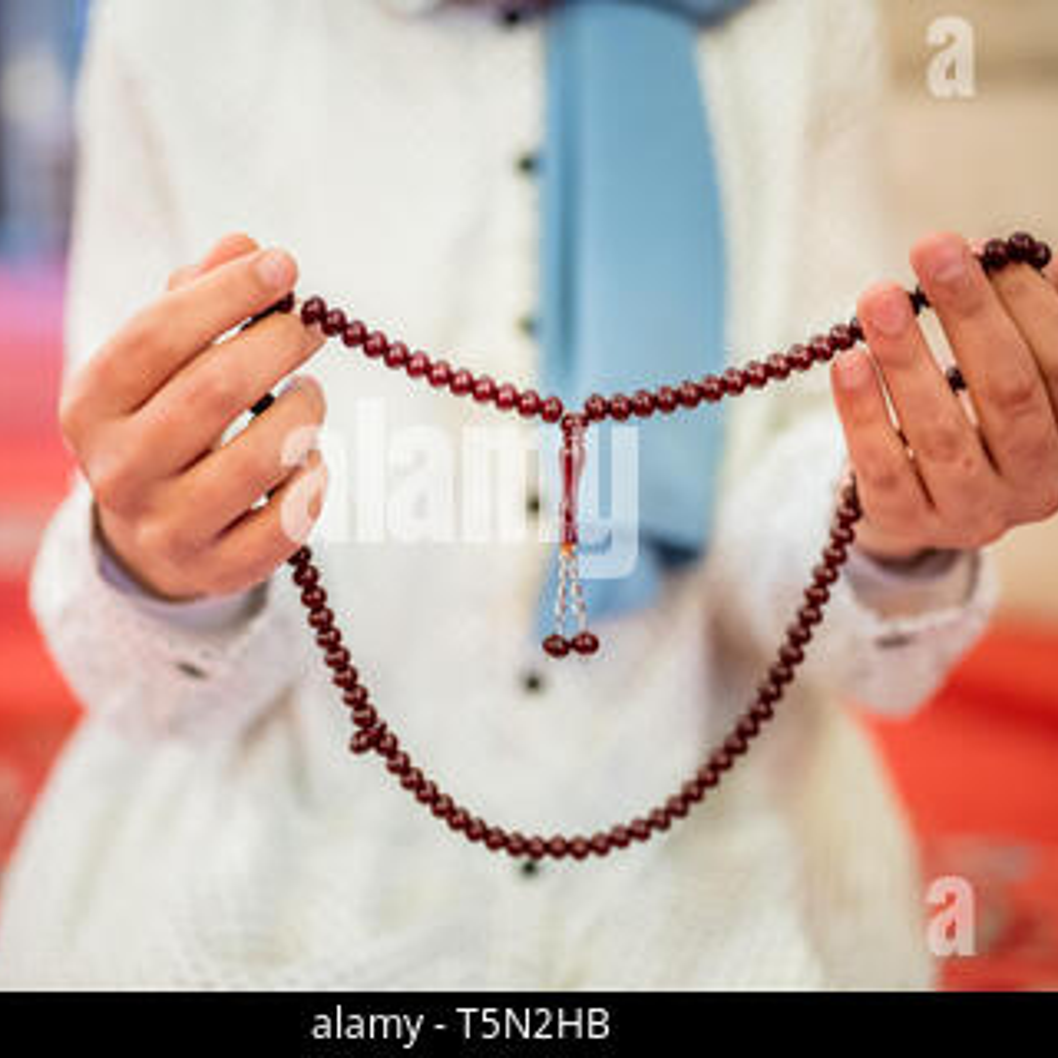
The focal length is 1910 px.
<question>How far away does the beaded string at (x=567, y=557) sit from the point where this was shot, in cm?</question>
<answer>58.6 centimeters</answer>
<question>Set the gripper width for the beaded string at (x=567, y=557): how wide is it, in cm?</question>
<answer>27.0 centimeters</answer>
